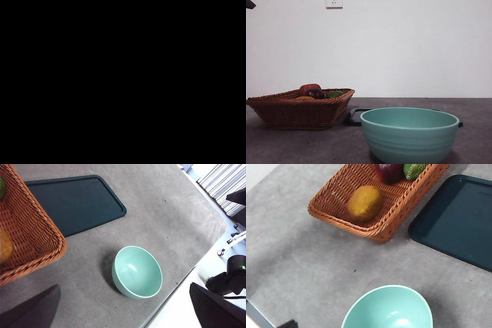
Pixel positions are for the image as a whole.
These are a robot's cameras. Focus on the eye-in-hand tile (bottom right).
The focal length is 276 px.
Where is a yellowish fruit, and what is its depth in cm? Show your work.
Location: (365, 203)
Opposite edges: (354, 219), (376, 187)
Size in the image = √((376 - 354)² + (219 - 187)²) = 39 px
Physical size ≈ 7.0 cm
Depth = focal length × physical size / size in the image = 276 × 7.0 / 39 = 49.5 cm
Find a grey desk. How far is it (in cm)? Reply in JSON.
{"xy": [296, 256], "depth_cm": 54.4}
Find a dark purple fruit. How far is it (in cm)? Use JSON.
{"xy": [388, 164], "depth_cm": 51.6}
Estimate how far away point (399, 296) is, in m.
0.372
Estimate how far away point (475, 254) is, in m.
0.414
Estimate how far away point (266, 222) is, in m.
0.642
